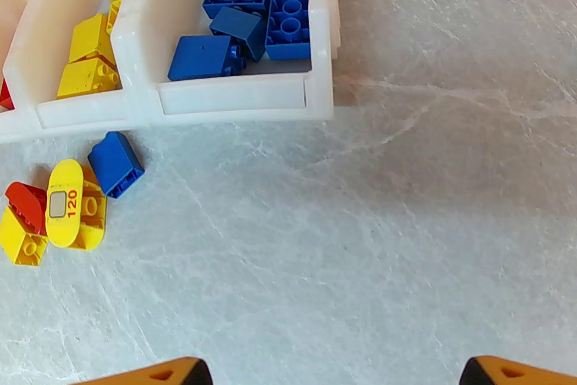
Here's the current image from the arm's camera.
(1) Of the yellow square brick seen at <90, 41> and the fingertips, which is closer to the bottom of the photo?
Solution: the fingertips
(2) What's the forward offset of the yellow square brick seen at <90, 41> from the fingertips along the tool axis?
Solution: around 21.8 centimetres
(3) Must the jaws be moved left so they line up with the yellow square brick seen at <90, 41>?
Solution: yes
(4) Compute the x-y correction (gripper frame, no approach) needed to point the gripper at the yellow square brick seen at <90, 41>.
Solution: 18.8 centimetres left, 5.8 centimetres up
